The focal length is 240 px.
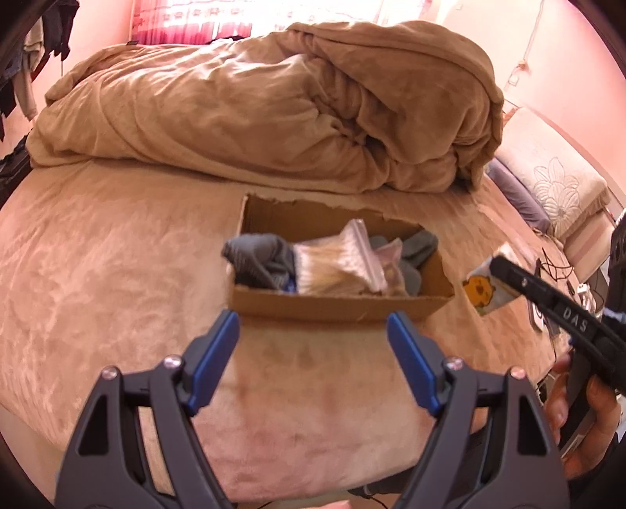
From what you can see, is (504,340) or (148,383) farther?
(504,340)

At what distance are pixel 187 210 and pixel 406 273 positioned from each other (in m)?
0.31

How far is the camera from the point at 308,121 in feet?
1.11

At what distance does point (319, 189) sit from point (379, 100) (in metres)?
0.20

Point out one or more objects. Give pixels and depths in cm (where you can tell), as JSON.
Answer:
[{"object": "clear zip bag", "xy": [336, 266]}, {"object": "pack", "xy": [487, 287], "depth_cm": 17.0}, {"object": "low cardboard box", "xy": [336, 307], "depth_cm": 22.4}, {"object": "bunched tan duvet", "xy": [273, 105], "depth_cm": 30.7}]

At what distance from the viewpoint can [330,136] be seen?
0.38 meters

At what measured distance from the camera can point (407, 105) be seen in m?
0.29

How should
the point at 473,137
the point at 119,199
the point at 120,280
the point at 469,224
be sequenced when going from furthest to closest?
the point at 469,224 > the point at 473,137 > the point at 119,199 > the point at 120,280

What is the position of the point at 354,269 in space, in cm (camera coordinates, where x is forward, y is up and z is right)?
(22.9, -1.5, 4.1)

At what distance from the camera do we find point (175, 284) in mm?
236

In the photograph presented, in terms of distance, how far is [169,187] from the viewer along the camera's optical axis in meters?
0.33

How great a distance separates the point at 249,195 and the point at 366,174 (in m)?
0.26

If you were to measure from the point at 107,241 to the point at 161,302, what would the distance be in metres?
0.14

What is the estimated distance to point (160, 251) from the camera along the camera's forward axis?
0.26 meters

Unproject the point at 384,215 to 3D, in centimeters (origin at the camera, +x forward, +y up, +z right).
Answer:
(30.3, 5.0, 9.6)

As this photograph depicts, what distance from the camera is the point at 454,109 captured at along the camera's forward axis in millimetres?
268

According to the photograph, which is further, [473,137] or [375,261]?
[473,137]

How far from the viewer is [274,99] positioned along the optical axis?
0.30 m
